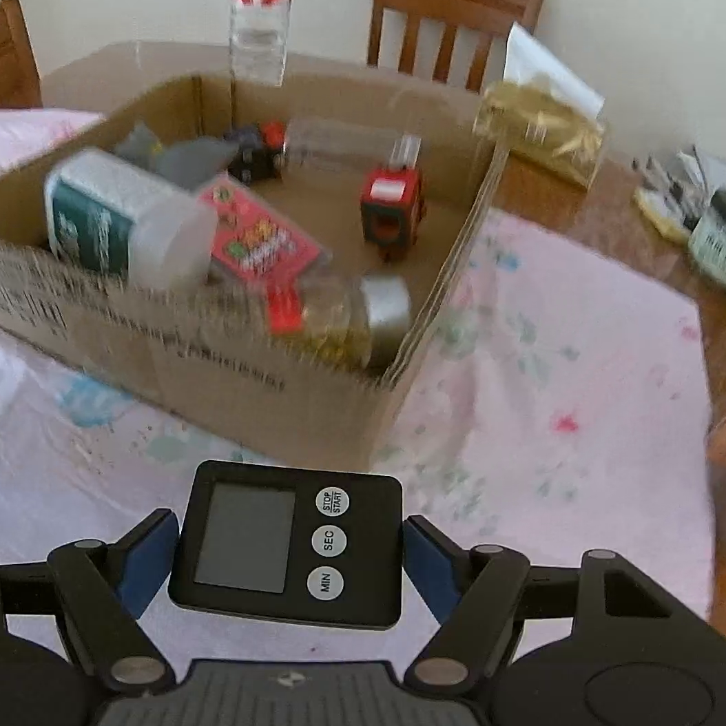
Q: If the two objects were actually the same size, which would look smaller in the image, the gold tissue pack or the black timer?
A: the gold tissue pack
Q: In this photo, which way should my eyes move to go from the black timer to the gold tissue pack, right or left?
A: right
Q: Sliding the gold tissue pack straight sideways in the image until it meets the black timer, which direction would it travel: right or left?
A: left
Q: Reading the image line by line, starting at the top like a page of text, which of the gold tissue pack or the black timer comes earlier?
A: the gold tissue pack
